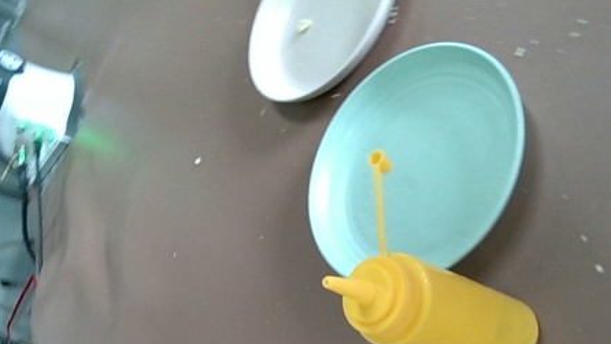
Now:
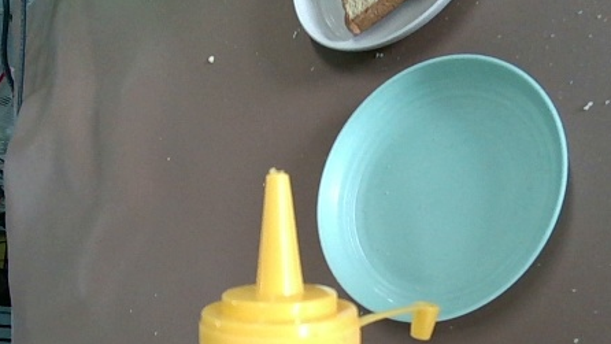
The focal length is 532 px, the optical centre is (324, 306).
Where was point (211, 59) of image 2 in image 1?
[197, 161]
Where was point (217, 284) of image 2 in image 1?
[239, 343]
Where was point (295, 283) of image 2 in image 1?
moved
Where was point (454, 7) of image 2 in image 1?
[387, 37]
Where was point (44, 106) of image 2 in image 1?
[62, 259]
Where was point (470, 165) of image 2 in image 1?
[436, 138]
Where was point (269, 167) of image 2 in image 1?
[261, 224]
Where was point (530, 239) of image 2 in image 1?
[507, 165]
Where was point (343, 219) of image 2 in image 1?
[337, 229]
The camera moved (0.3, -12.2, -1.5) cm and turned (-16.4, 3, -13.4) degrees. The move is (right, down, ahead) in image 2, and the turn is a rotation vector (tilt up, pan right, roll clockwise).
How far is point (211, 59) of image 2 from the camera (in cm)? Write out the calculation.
Match in image 1: (197, 161)
Lens distortion: small
Without the rotation = (197, 161) rotated by (16.4, -3, 13.4) degrees = (210, -59)
Disparity in y = -59 - 59 = -118 px
Pixels from centre = -59 - 306 = -365 px
Depth = (focal length * move down - pixels from centre * move ahead) / disparity = (532 * (-12.2) - (-365) * (-1.5)) / (-118) = (-6490.4 - 547.5) / (-118) = -7037.9 / (-118) = 59.6 cm
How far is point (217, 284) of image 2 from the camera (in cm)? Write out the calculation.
Match in image 1: (239, 343)
Lens distortion: small
Without the rotation = (239, 343) rotated by (16.4, -3, 13.4) degrees = (219, 165)
Disparity in y = 165 - 284 = -119 px
Pixels from centre = 165 - 306 = -141 px
Depth = (focal length * move down - pixels from centre * move ahead) / disparity = (532 * (-12.2) - (-141) * (-1.5)) / (-119) = (-6490.4 - 211.5) / (-119) = -6701.9 / (-119) = 56.3 cm
